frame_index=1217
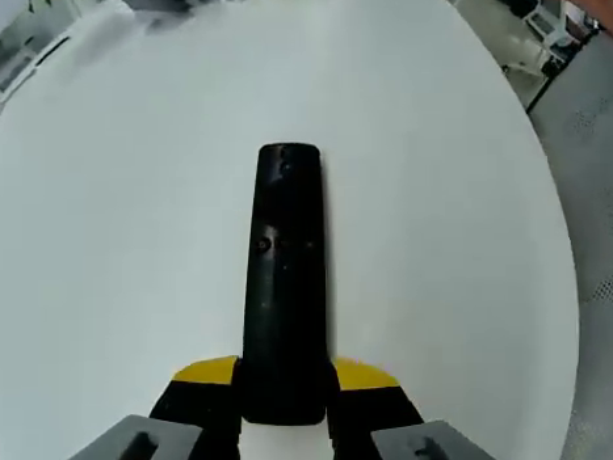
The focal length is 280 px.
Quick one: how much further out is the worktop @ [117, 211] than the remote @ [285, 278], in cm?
~4.7 centimeters.
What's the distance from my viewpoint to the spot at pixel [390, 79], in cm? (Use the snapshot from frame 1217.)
~20.9 centimeters.
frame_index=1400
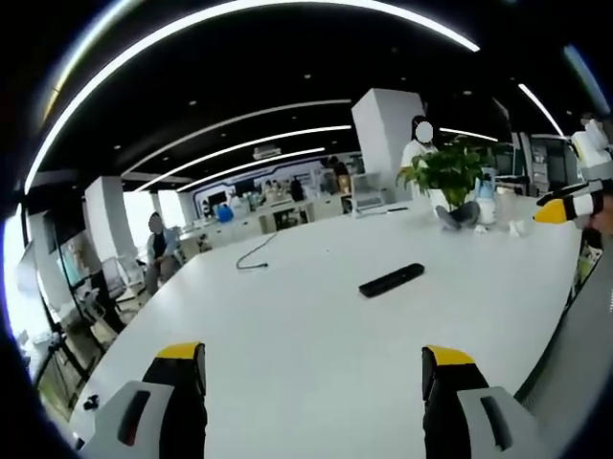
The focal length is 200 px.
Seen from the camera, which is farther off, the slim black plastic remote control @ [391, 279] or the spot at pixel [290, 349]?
The slim black plastic remote control @ [391, 279].
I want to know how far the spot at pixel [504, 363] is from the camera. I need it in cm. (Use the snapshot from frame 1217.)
~11.7 centimeters.
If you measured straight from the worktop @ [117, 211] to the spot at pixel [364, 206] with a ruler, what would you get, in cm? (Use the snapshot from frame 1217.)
~16.7 centimeters.
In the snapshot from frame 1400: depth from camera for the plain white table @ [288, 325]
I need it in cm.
~33.2 centimeters.
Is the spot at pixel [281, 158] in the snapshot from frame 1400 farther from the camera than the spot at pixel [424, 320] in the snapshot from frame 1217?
Yes.
